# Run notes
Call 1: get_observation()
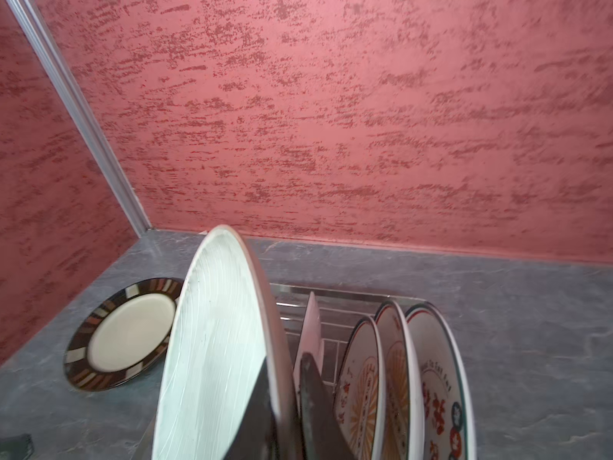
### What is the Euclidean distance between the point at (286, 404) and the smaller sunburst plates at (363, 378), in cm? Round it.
26 cm

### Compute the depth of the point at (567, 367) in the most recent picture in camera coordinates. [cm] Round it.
39 cm

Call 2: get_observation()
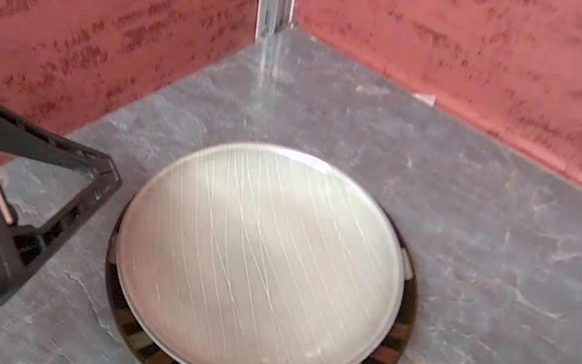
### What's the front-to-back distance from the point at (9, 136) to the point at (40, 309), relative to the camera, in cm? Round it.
17 cm

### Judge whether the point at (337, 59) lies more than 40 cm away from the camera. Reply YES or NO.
YES

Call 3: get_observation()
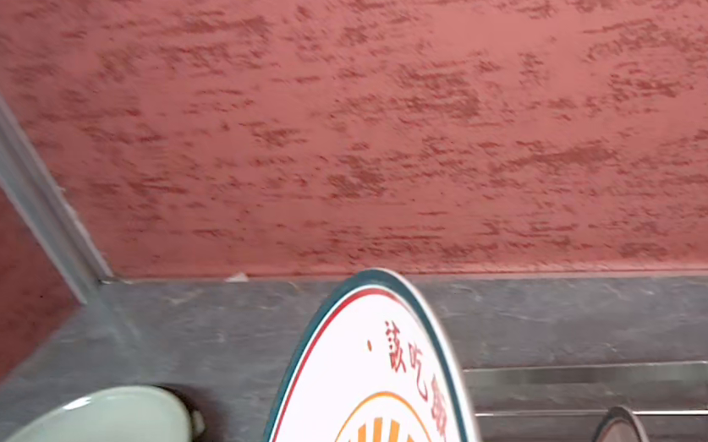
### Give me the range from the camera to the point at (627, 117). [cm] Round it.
49 cm

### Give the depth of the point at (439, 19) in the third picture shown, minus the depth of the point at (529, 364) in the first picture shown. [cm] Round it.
12 cm

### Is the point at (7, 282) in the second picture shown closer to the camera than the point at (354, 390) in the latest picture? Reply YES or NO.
YES

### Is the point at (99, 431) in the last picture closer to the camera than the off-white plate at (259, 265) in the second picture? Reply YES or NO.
NO

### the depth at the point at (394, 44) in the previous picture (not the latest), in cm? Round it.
59 cm

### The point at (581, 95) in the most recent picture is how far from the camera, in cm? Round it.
49 cm

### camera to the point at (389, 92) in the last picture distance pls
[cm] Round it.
57 cm

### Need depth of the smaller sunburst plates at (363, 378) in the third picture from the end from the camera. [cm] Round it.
30 cm

